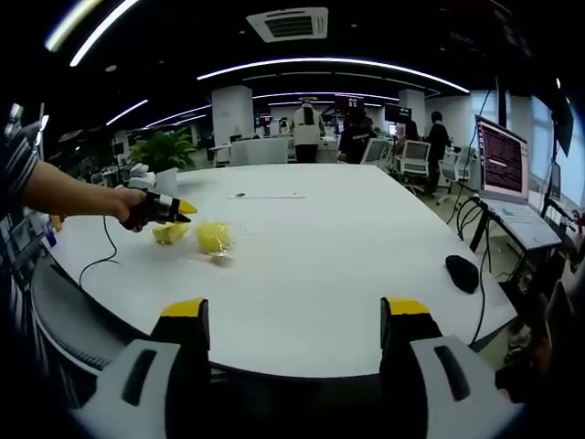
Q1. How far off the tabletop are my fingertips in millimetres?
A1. 133 mm

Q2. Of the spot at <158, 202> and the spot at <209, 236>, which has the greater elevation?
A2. the spot at <158, 202>

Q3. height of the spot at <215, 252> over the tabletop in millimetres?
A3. 0 mm

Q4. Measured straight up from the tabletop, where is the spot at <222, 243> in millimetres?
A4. 17 mm

